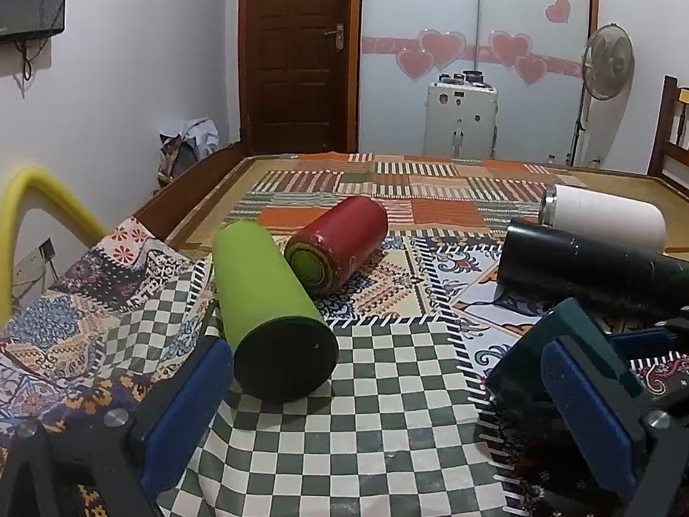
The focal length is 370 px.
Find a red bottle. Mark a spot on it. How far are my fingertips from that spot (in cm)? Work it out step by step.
Where the fingertips would meet: pixel (387, 330), depth ~ 13.1 cm
Red bottle: pixel (339, 244), depth ~ 30.3 cm
Ahead = object depth - fingertip depth = 30.3 - 13.1 = 17.2 cm
Right of the fingertips ~ -3.9 cm
Down from the fingertips ~ -2.6 cm
Total distance = sqrt(ahead**2 + right**2 + down**2) = sqrt(17.2**2 + (-3.9)**2 + (-2.6)**2) = 17.8 cm
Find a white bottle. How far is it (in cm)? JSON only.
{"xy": [605, 215], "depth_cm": 31.8}
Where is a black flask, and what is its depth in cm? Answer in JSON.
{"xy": [593, 272], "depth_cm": 27.1}
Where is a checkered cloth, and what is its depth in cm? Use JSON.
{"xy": [357, 448], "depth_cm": 18.2}
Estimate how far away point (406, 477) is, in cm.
16.3
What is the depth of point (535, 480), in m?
0.155
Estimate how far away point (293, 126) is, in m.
2.722
